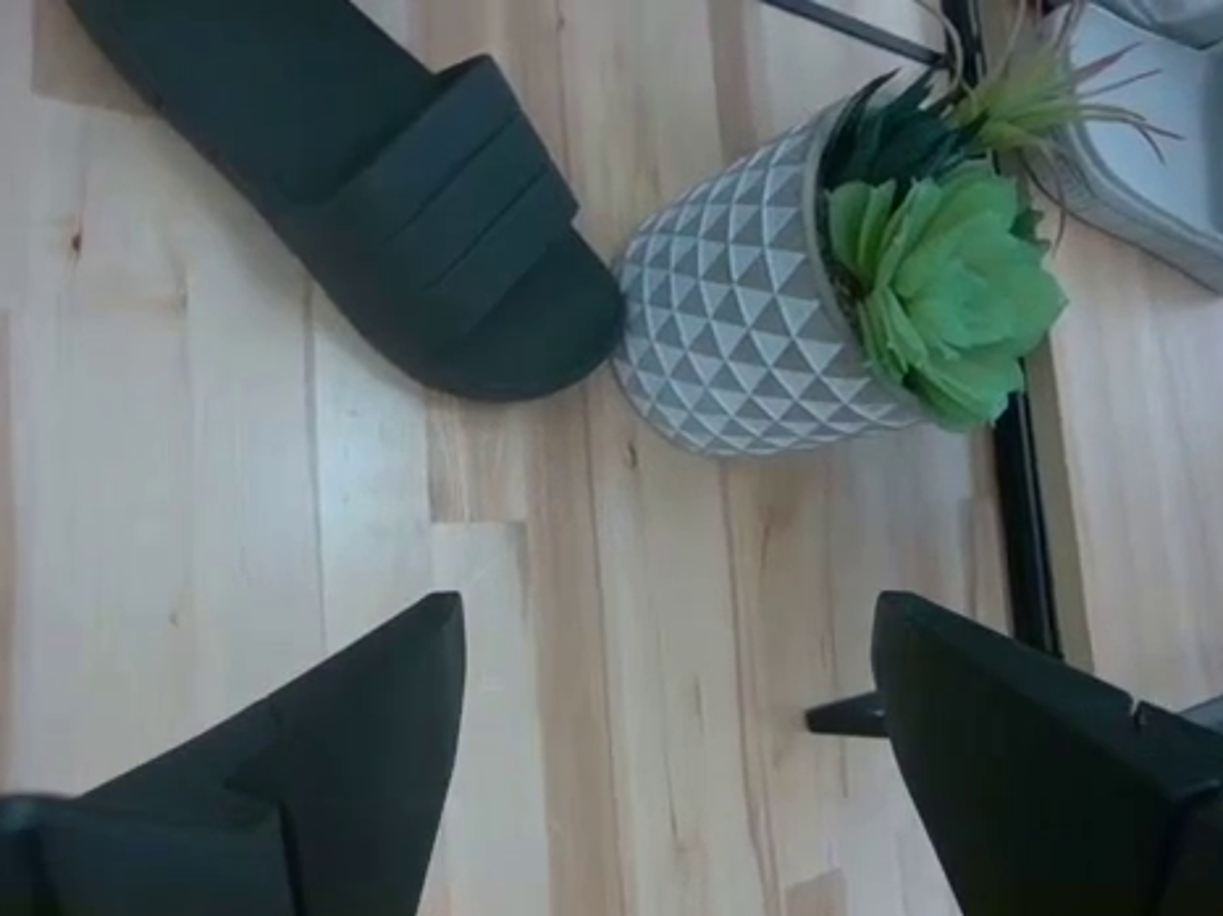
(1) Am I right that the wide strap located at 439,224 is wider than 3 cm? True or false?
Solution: True
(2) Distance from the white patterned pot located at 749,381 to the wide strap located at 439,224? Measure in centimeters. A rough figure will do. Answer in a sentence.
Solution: The segment joining the wide strap located at 439,224 and the white patterned pot located at 749,381 has a length of 13 cm.
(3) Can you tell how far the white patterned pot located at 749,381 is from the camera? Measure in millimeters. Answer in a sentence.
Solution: The white patterned pot located at 749,381 sits 338 mm from the camera.
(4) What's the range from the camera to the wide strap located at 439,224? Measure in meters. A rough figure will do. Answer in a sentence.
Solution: The depth of the wide strap located at 439,224 is 0.29 m.
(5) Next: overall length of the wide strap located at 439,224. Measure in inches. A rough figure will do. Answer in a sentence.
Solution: At its longest, the wide strap located at 439,224 measures roughly 4 in.
